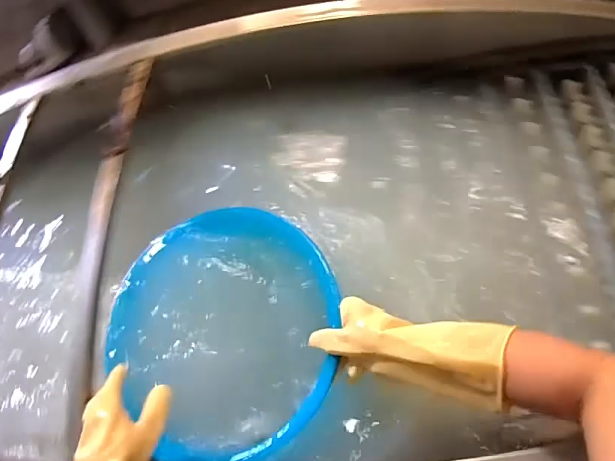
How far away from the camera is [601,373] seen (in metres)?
0.298

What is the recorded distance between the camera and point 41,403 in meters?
0.651

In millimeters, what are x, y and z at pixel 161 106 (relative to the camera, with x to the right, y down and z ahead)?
(-302, -259, 897)

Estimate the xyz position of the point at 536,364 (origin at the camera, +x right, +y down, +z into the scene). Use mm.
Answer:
(193, 111, 345)

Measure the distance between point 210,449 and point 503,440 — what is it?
0.372 meters

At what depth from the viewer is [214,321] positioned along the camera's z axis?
627mm

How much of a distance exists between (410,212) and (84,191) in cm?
62.3

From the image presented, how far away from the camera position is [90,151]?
2.714 ft

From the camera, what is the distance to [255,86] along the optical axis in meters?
0.841

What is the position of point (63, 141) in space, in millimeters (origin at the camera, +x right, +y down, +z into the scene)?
(-496, -191, 834)

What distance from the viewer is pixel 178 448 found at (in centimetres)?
56.2

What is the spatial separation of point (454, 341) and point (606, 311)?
11.45 inches

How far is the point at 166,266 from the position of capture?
67.4 cm

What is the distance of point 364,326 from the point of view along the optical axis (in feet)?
1.593

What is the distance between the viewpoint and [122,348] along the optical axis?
647 millimetres
